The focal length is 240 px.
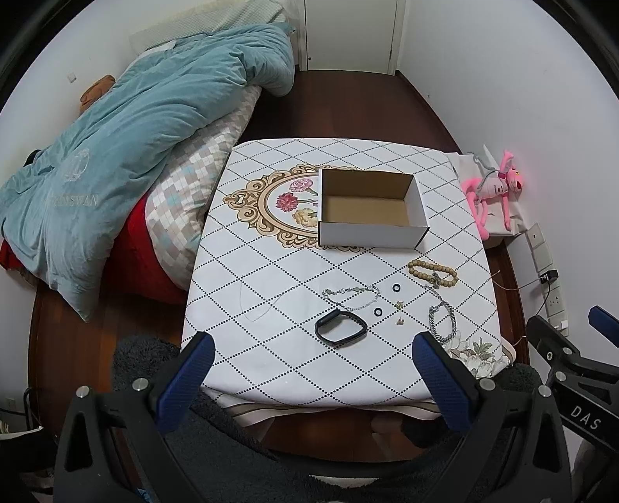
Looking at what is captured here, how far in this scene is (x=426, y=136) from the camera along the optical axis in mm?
1286

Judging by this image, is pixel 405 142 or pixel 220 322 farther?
pixel 405 142

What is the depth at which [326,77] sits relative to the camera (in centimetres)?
172.3

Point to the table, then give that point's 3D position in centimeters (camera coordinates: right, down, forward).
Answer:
(271, 271), at (-6.3, 3.3, 39.0)

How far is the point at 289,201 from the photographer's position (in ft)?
1.506

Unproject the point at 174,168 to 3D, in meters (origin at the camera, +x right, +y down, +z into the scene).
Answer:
(-0.314, -0.196, 0.471)

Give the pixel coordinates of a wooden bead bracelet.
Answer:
(432, 272)

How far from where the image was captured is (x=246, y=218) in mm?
443

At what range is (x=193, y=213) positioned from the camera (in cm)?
46.2

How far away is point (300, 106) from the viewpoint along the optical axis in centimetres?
144.6

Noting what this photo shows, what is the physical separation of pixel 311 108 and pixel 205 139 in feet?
3.755

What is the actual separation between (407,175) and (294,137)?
104.2 centimetres

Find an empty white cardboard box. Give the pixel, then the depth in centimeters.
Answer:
[370,209], 44.1 centimeters

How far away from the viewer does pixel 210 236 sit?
0.426m

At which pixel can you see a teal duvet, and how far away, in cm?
[134,146], 36.0 cm

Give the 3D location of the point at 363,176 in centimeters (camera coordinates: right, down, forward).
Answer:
(9.8, -13.7, 41.4)

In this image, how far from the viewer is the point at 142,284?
0.518 metres

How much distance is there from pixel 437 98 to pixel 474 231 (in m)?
1.394

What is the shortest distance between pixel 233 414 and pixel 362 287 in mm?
301

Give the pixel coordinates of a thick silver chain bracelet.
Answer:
(443, 322)

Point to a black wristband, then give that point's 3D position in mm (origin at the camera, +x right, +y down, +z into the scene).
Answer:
(341, 328), at (48, 115, 343)

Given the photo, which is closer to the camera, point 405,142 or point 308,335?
point 308,335

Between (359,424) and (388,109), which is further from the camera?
(388,109)
